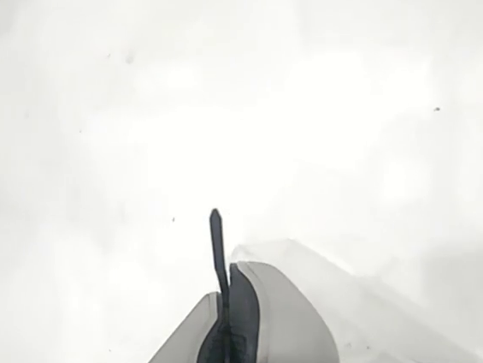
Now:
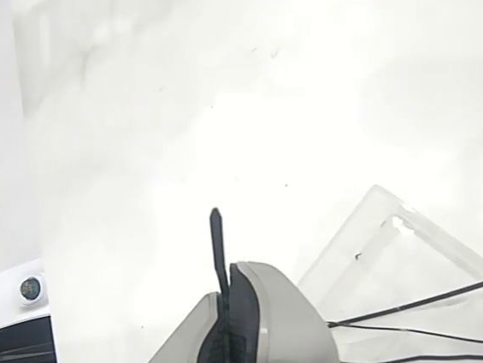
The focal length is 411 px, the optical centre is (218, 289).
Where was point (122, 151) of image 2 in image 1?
[7, 190]
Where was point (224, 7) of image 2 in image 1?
[67, 6]
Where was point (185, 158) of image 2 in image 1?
[68, 194]
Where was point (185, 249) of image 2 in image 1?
[91, 295]
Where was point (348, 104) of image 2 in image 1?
[216, 114]
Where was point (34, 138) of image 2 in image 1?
out of view
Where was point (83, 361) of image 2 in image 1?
out of view
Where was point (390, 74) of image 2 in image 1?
[255, 69]
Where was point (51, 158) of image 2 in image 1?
out of view
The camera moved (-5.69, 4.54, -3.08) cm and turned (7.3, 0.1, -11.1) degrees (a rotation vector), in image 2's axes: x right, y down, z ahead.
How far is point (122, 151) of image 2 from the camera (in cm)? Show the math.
Match in image 1: (7, 190)
Lens distortion: too large to triangulate
Depth by eye ≈ 30.0 cm
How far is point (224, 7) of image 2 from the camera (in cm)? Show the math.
Match in image 1: (67, 6)
Lens distortion: too large to triangulate
Depth by eye ≈ 25.9 cm
